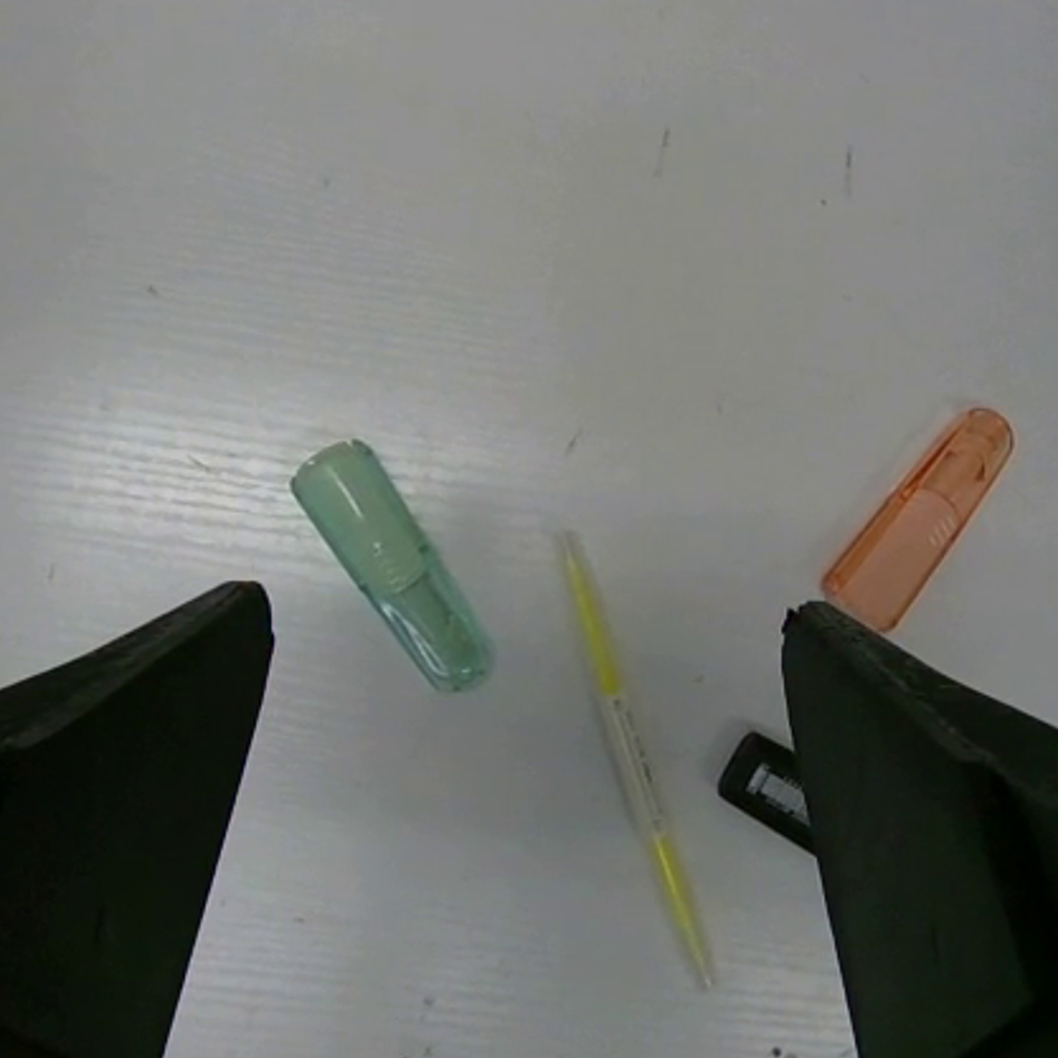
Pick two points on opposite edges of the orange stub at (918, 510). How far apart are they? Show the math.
True span ≈ 2.5 cm
Edges: (893, 492), (955, 537)
Span in the image = √((955 − 893)² + (537 − 492)²) = 77 px
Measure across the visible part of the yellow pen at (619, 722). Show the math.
True span ≈ 15.4 cm
Edges: (561, 533), (702, 986)
Span in the image = √((702 − 561)² + (986 − 533)²) = 474 px
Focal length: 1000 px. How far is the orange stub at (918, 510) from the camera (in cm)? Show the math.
Depth = focal length × true span ÷ span in the image = 1000 × 2.5 ÷ 77 = 32.5 cm
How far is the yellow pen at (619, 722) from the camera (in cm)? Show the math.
Depth = focal length × true span ÷ span in the image = 1000 × 15.4 ÷ 474 = 32.5 cm
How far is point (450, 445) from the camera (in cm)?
32.0
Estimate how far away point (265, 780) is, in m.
0.31
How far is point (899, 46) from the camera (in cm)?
34.2
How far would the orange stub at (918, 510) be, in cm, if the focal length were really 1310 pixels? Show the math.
Depth = focal length × true span ÷ span in the image = 1310 × 2.5 ÷ 77 = 42.5 cm
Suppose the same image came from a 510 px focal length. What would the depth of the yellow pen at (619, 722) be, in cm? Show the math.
Depth = focal length × true span ÷ span in the image = 510 × 15.4 ÷ 474 = 16.6 cm
